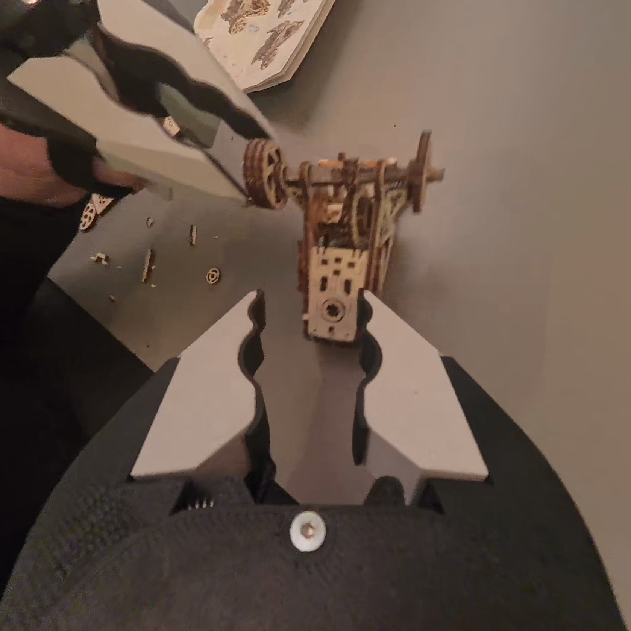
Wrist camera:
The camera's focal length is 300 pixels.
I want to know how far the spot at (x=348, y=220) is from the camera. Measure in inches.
6 inches

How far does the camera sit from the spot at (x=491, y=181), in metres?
0.18 metres

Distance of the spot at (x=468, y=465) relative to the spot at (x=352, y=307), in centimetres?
10 centimetres

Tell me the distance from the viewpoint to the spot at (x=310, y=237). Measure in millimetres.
153 millimetres

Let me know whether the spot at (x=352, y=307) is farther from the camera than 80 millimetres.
yes

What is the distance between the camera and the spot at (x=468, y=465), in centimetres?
6 centimetres

